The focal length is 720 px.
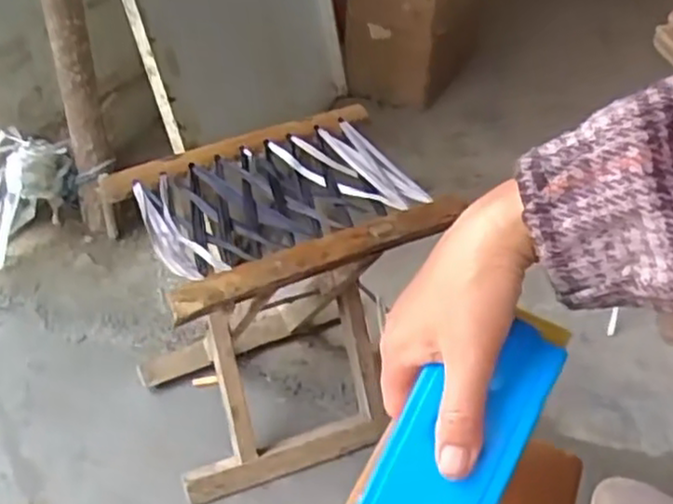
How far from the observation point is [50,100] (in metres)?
1.036

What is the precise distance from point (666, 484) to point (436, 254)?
1.702 ft

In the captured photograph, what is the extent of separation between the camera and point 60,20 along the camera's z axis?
85.0 cm

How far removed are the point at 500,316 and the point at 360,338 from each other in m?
0.426

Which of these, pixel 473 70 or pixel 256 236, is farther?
pixel 473 70

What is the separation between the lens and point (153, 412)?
79.9cm

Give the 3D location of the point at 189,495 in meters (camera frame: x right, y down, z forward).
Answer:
(-0.145, 0.240, 0.707)

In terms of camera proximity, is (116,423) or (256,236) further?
(116,423)

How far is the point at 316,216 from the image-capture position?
64.0 centimetres

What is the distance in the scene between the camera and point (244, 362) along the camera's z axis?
856 millimetres

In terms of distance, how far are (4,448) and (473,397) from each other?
23.83 inches

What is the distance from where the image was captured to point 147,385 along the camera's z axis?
81.9 cm

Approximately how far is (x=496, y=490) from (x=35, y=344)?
693 millimetres

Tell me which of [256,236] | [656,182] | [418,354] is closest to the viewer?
[656,182]

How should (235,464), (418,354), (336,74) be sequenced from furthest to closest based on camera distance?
(336,74) → (235,464) → (418,354)

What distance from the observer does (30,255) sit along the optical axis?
99.4 cm

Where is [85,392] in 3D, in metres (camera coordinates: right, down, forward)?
(-0.289, 0.162, 0.819)

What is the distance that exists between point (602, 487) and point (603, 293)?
1.396 ft

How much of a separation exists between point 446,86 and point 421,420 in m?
1.155

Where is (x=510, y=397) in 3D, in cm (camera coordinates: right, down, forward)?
(8.4, 7.0, 35.5)

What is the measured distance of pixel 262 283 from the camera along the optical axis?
1.845ft

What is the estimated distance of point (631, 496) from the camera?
0.685 meters

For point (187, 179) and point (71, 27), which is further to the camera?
point (71, 27)
